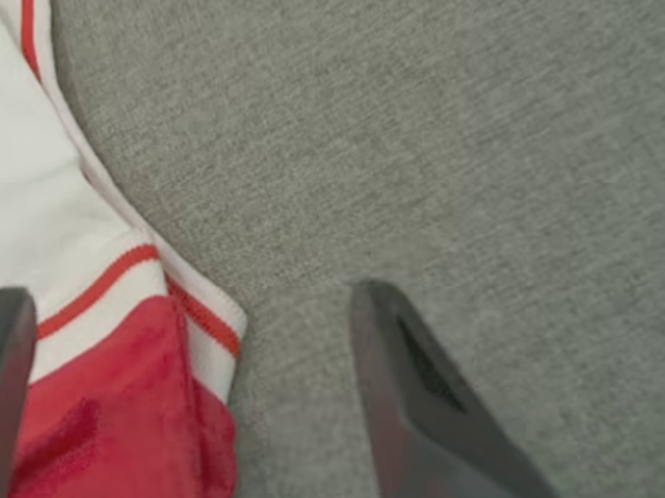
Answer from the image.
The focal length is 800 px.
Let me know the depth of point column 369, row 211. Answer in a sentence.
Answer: That's 146 millimetres.
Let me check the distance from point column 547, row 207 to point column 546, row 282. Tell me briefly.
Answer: Close to 13 millimetres.
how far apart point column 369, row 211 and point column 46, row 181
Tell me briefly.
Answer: ~66 millimetres
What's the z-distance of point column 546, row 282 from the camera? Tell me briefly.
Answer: Somewhere near 134 millimetres.
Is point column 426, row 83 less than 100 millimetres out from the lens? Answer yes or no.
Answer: No.
